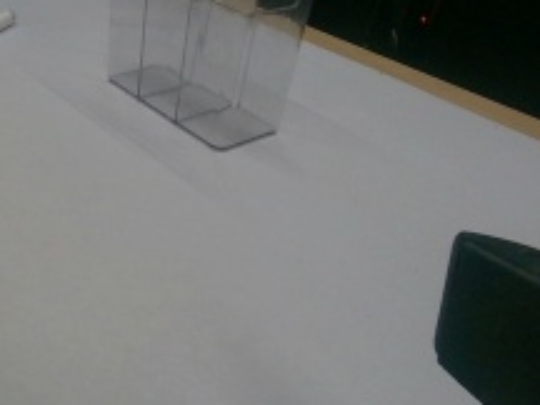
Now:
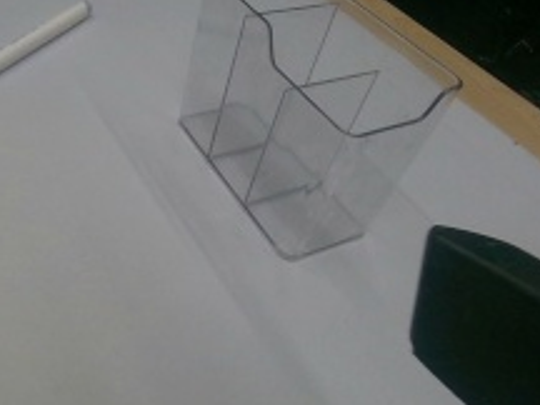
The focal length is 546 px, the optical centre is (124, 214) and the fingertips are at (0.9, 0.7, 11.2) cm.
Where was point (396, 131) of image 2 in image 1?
[278, 13]
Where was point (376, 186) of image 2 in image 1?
[271, 98]
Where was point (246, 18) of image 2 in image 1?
out of view
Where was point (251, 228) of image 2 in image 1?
[185, 136]
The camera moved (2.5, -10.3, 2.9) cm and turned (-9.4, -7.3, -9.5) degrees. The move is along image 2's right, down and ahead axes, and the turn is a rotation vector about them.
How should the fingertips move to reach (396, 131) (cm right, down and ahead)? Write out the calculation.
In image 1: (278, 13)
Lens distortion: small
Without the rotation = (278, 13) rotated by (9.4, 7.3, 9.5) degrees = (416, -71)
Parallax in y = -71 - 131 = -202 px
Pixels from centre = -71 - 214 = -285 px
Depth = (focal length · move down - pixels from centre · move ahead) / parallax = (546 · (-10.3) - (-285) · 2.9) / (-202) = (-5623.8 - (-826.5)) / (-202) = -4797.3 / (-202) = 23.7 cm
Right of the camera = (x - centre x) · depth / focal length = (396 - 124) · 23.7 / 546 = 11.8 cm
Down from the camera = (y - centre y) · depth / focal length = (131 - 214) · 23.7 / 546 = -3.6 cm
From the fingertips = (right, down, depth) - fingertips = (11.8, -3.6, 23.7) - (0.9, 0.7, 11.2) = (10.9, -4.3, 12.5) cm
Would the fingertips close on that exact spot? no
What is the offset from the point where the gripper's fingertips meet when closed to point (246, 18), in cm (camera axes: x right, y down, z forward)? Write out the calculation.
In image 1: out of view, so can't triangulate
Estimated depth ≈ 26.6 cm
Right of the camera = (x - centre x) · depth / focal length = (246 - 124) · 26.6 / 546 = 5.9 cm
Down from the camera = (y - centre y) · depth / focal length = (18 - 214) · 26.6 / 546 = -9.5 cm
From the fingertips = (right, down, depth) - fingertips = (5.9, -9.5, 26.6) - (0.9, 0.7, 11.2) = (5.0, -10.2, 15.4) cm
Would the fingertips close on that exact spot? no
